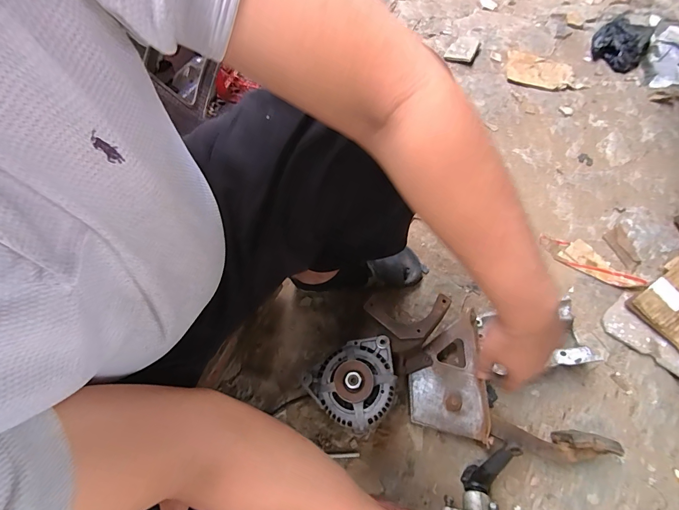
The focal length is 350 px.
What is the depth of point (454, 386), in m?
0.66
